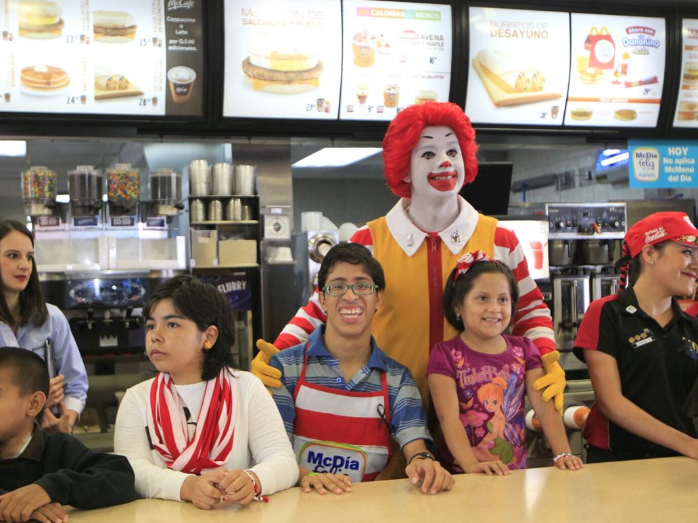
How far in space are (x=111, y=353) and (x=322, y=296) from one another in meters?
2.29

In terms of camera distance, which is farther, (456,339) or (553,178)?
(553,178)

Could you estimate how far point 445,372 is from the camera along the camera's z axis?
83.2 inches

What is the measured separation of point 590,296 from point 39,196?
332 cm

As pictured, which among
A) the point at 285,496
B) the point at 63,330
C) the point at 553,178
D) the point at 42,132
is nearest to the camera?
the point at 285,496

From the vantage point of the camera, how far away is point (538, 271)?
4943 millimetres

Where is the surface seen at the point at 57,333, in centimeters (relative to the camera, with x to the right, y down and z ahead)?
(-96, 24, 259)

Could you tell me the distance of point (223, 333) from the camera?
6.53ft

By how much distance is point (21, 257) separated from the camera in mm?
2439

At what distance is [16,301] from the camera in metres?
2.49

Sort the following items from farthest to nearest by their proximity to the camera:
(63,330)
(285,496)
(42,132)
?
(42,132)
(63,330)
(285,496)

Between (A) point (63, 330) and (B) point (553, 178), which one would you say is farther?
(B) point (553, 178)

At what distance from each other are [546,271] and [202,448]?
354 centimetres

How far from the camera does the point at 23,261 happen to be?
243 centimetres

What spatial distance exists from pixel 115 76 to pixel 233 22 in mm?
650

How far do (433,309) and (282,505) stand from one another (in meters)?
0.88

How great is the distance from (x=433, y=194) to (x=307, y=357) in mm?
666

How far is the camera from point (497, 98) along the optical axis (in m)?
4.46

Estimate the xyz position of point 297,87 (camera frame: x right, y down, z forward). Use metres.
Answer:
(-0.27, -0.91, 4.15)

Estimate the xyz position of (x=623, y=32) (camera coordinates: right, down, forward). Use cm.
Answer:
(158, -132, 460)

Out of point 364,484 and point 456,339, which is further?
point 456,339

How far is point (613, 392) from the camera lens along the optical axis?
7.52 feet

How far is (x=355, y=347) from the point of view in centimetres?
210
